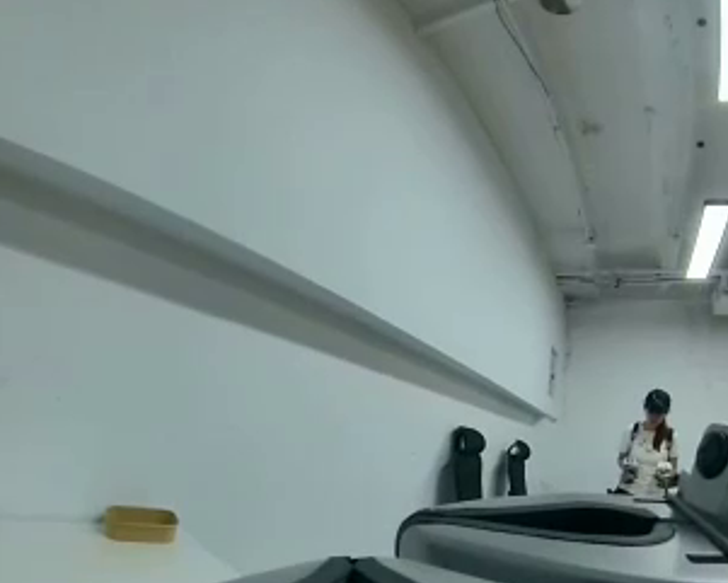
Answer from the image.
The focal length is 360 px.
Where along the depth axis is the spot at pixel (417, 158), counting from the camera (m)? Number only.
1.70

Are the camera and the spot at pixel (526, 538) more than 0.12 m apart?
nope

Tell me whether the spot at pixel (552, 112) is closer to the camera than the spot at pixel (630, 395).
yep

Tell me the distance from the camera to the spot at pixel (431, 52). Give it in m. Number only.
2.03

